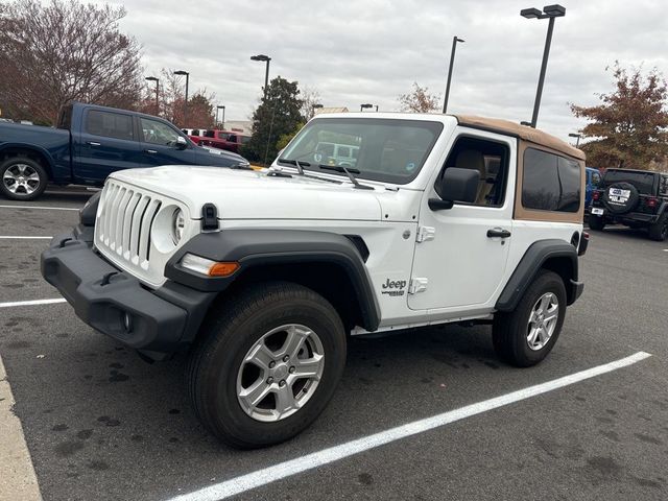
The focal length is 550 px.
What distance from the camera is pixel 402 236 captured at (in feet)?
10.6

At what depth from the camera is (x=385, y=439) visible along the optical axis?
3.10m

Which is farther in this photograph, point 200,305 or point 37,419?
point 37,419

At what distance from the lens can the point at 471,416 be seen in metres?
3.50

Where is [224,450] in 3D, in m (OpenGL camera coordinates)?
(-0.56, -1.03, -2.82)

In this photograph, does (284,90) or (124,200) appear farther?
(284,90)

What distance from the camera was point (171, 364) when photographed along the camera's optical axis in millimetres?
3740

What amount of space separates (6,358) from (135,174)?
1.50 metres

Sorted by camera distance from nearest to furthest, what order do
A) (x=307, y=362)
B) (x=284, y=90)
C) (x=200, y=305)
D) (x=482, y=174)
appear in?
(x=200, y=305) → (x=307, y=362) → (x=482, y=174) → (x=284, y=90)

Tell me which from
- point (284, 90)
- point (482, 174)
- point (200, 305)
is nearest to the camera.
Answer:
point (200, 305)

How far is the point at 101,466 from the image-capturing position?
258 centimetres

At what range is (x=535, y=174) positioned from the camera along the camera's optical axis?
4242mm

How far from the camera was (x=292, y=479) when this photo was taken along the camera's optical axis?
8.68ft

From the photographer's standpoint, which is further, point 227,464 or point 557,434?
point 557,434

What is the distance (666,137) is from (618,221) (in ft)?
34.2

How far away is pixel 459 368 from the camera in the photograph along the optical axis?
429 cm

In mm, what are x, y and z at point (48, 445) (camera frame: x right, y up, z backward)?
(-1399, -954, -2693)

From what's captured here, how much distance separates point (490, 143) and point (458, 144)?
1.14ft

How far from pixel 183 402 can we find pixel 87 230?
4.43ft

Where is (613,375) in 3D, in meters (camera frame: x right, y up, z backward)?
(2.30, -1.03, -4.53)

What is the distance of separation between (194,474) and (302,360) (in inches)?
29.4

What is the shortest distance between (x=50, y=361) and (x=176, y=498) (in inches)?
66.8

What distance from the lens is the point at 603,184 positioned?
51.3 ft
